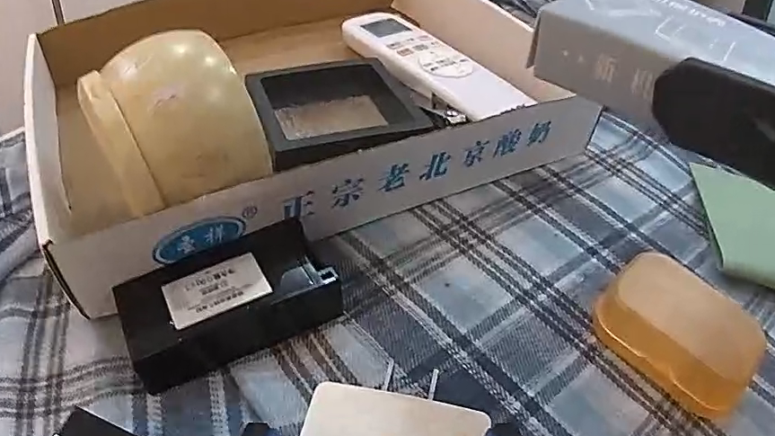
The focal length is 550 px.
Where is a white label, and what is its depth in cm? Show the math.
Location: (224, 299)
Endpoints: (168, 309), (262, 271)
Size in pixels = sqrt((262 - 168)^2 + (309 - 271)^2) = 101 px
Real size ≈ 3.1 cm
Distance = focal length * real size / size in pixels = 550 * 3.1 / 101 = 16.9 cm
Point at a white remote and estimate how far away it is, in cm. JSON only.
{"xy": [437, 61], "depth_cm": 26.8}
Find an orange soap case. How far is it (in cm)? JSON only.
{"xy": [680, 331], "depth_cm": 15.9}
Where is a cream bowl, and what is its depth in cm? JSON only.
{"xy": [177, 120], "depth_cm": 14.8}
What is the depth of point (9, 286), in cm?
18.1
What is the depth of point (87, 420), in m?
0.12
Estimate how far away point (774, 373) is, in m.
0.17
